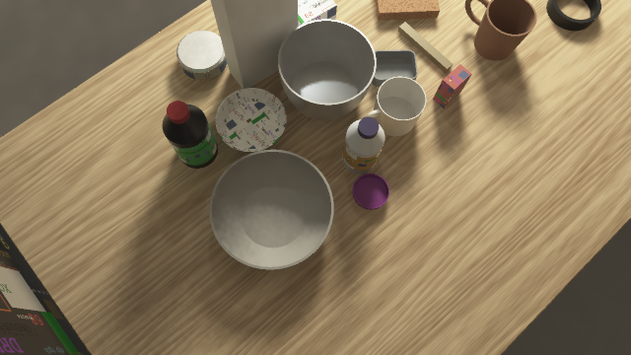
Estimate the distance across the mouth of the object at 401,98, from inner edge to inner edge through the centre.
77 mm.
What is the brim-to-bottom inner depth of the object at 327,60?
92 mm.
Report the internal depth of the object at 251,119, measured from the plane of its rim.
22 mm.
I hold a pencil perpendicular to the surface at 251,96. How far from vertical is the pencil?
61 degrees.
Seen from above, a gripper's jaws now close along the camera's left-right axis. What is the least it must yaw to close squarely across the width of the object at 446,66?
46 degrees.
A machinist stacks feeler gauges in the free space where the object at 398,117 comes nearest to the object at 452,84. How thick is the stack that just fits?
37 mm.
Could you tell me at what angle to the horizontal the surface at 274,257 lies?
37 degrees.
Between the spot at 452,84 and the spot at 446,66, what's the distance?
85 mm.
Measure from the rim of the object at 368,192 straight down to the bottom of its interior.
12 mm.
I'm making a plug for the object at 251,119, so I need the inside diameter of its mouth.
113 mm.
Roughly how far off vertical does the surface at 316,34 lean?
6 degrees.
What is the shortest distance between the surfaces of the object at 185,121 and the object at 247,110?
8 mm.
